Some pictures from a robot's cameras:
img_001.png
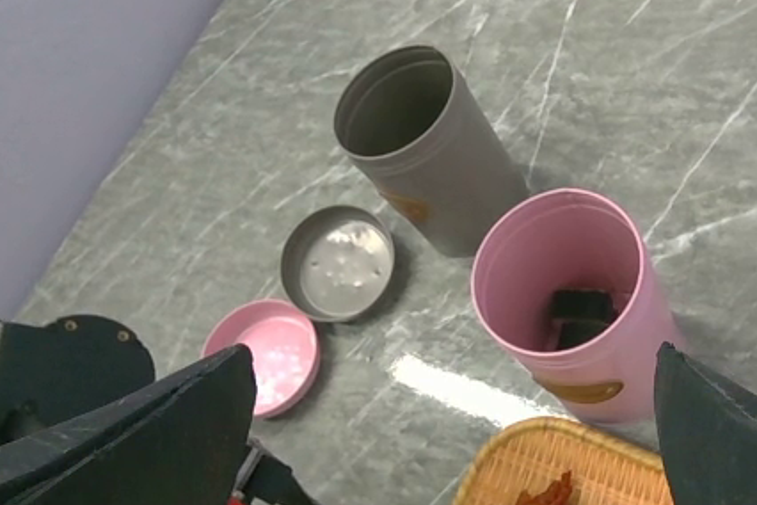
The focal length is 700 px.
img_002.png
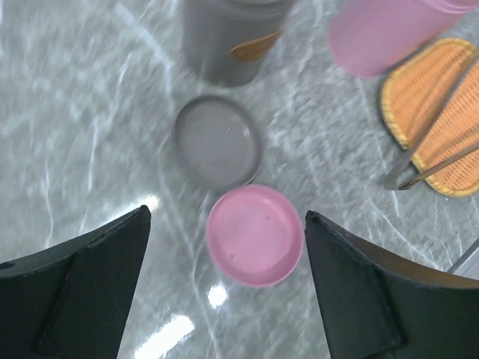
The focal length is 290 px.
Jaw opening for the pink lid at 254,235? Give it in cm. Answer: 11.2 centimeters
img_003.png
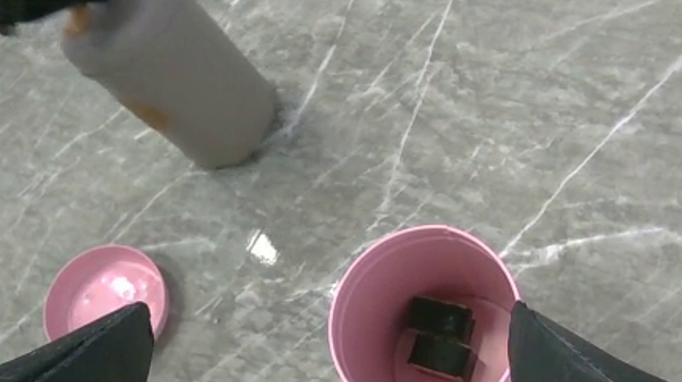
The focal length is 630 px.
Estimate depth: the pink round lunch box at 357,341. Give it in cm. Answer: 38.5 centimeters
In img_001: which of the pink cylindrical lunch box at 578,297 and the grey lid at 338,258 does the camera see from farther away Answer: the grey lid
